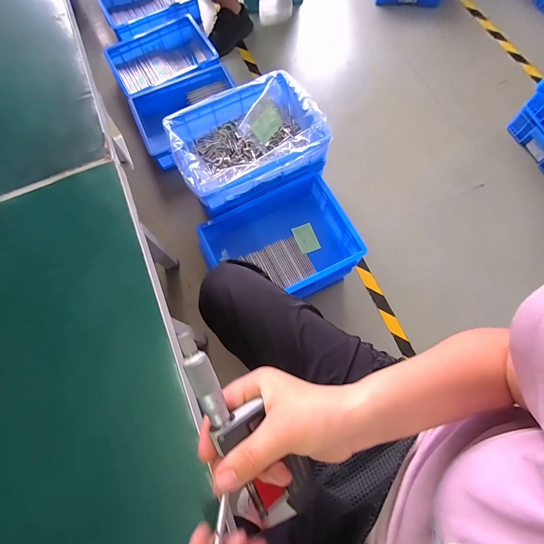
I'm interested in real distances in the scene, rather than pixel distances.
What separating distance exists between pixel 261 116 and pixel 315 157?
0.634 feet

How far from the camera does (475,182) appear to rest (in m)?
1.067

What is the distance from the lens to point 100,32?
1.443 meters

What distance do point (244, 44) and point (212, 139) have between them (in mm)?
646

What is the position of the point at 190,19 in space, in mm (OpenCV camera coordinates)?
(-323, -1000, 1215)

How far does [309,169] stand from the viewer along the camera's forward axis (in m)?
0.934

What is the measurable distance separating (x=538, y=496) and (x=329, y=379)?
0.274 m

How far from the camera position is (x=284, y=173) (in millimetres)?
898

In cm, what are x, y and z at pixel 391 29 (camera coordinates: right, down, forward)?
(52.5, -106.7, 135.3)

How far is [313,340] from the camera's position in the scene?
46.6 cm

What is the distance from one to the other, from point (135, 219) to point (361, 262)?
0.821 m

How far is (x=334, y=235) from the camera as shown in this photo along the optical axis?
970 mm

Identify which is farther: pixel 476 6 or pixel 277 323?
pixel 476 6

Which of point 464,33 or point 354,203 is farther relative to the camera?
point 464,33

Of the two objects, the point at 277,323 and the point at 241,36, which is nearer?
the point at 277,323

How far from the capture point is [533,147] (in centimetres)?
105.6

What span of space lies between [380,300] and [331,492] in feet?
2.450

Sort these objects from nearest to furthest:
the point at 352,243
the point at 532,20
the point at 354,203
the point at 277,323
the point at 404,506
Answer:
the point at 404,506 < the point at 277,323 < the point at 352,243 < the point at 354,203 < the point at 532,20

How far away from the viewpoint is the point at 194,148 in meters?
0.917

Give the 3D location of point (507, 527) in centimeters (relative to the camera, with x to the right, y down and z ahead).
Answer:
(13.2, 14.4, 17.3)

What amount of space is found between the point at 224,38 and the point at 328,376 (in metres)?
1.391

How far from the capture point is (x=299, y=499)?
232mm

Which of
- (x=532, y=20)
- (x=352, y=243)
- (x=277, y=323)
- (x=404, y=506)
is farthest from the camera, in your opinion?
(x=532, y=20)
